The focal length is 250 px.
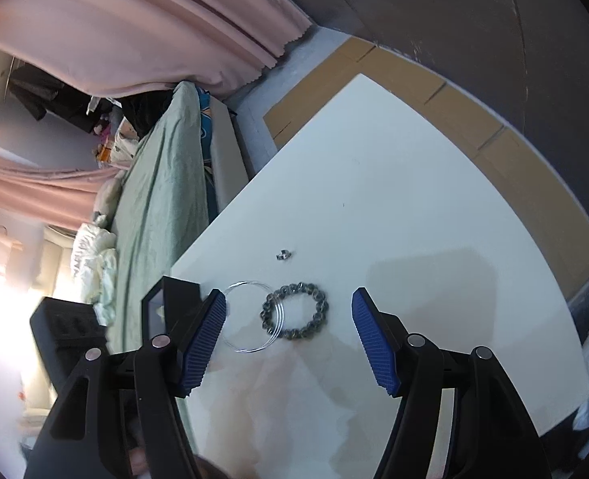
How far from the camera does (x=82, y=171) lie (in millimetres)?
1369

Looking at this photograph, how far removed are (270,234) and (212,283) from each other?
120mm

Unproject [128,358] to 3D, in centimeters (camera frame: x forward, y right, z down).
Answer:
(7.0, -6.2, 4.6)

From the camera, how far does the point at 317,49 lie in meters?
1.117

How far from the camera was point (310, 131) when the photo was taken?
26.8cm

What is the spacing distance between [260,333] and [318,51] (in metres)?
1.449

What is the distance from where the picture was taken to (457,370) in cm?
6.4

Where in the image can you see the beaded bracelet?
[295,311]

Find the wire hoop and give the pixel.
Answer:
(252, 318)

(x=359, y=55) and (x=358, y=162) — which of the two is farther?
(x=359, y=55)

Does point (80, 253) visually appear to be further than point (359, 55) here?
Yes

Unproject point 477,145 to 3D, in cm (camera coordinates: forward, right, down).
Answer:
(50.4, 50.1, -24.8)

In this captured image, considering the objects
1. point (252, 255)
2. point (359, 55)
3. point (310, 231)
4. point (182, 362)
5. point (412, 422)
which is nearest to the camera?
point (412, 422)

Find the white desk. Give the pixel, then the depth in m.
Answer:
[408, 213], 0.172 m

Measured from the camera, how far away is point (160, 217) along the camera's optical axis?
1.893 ft

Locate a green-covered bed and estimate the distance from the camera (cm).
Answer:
(157, 197), 65.1 cm

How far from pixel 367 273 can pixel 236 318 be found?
164 millimetres

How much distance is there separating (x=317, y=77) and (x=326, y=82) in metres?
0.096

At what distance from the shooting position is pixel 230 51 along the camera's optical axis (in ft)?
3.755

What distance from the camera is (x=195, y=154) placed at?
0.774m

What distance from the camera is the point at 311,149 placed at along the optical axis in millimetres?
260
